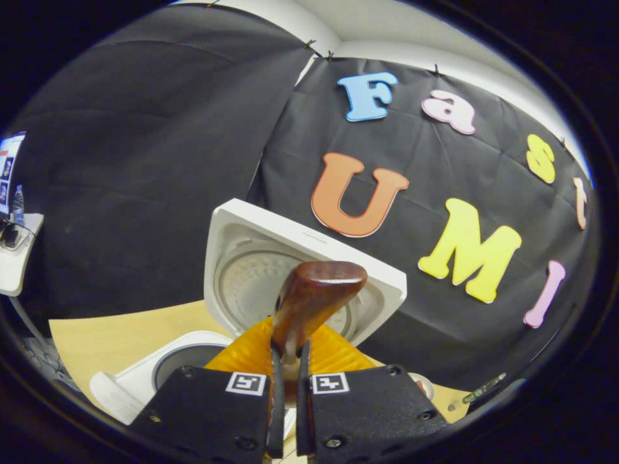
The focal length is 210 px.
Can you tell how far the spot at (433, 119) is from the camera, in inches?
24.2 inches
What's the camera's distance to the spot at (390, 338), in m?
0.619 meters
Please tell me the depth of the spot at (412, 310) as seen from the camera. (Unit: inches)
24.1 inches
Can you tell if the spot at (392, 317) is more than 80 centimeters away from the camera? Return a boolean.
false
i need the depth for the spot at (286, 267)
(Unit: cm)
20.4 centimeters
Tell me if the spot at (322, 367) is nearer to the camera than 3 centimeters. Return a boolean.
false
